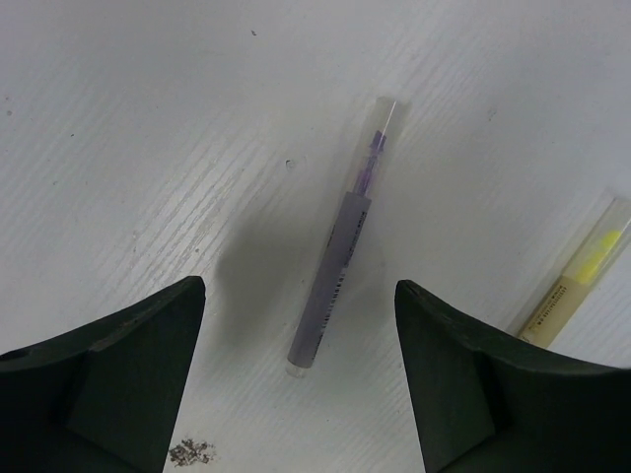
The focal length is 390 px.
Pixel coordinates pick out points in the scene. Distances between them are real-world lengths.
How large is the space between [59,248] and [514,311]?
19.8 centimetres

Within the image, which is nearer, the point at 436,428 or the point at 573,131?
the point at 436,428

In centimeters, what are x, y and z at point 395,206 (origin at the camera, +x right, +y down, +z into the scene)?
(3.5, -1.5, 16.0)

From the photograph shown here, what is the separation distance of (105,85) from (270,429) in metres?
0.163

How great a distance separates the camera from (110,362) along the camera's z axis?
0.267 feet

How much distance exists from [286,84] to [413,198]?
69 millimetres

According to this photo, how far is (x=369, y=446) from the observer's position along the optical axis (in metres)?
0.177

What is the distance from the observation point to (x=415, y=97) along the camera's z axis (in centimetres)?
15.3

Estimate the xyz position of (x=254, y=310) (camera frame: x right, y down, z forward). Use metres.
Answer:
(-0.024, 0.030, 0.167)

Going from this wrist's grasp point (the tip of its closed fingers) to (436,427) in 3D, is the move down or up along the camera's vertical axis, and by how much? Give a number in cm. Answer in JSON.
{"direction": "down", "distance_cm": 3.1}

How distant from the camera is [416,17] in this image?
148mm

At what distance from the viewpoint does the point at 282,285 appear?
0.165 metres

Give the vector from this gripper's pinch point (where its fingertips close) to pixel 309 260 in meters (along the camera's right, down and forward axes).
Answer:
(0.004, -0.009, 0.014)

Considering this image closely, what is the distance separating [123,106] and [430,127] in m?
0.124

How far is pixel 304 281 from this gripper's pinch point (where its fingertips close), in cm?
1.5

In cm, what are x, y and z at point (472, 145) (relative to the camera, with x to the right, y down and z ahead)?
(6.5, -3.9, 15.6)

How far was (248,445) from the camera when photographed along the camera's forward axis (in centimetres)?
17.7

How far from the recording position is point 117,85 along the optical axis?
0.153 metres

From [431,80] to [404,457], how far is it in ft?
0.546

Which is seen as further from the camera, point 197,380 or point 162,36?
point 197,380

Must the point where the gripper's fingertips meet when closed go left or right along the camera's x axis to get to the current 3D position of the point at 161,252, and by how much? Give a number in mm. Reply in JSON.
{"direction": "left", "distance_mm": 58}

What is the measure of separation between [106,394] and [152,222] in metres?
0.094

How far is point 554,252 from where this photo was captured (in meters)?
0.162

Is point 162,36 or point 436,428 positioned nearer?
point 436,428

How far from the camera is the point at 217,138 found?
0.511 feet
